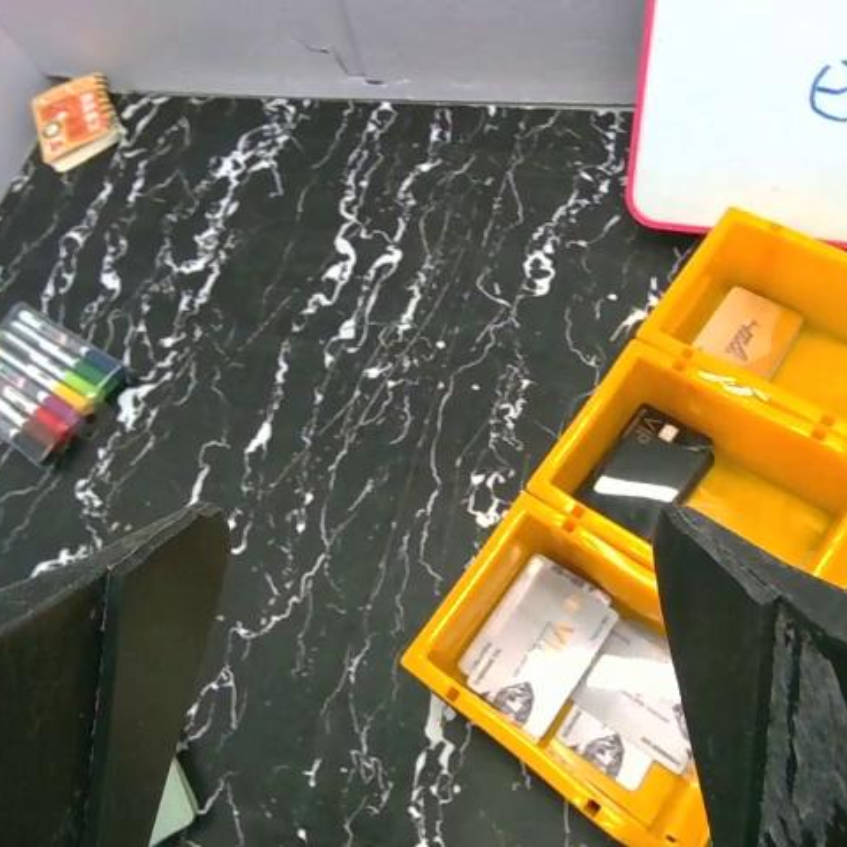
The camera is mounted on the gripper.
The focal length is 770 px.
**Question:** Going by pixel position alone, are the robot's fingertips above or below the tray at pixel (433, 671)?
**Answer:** In the image, the robot's fingertips are above the tray at pixel (433, 671).

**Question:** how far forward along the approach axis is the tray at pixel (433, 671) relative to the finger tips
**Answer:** Around 8.3 cm forward.

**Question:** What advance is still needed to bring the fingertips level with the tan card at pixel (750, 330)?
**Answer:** I'd say 30.8 cm.

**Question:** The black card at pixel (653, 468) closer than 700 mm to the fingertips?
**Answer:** Yes.

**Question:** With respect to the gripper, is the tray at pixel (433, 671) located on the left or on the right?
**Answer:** Left, no doubt.

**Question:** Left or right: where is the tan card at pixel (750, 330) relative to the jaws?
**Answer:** It's right for the tan card at pixel (750, 330).

